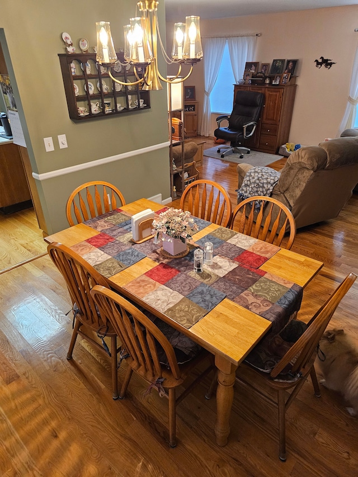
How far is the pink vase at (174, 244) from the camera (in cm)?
186.1
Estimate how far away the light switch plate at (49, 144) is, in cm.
287.9
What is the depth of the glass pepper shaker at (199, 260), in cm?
171.3
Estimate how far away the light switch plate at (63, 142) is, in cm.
296.1
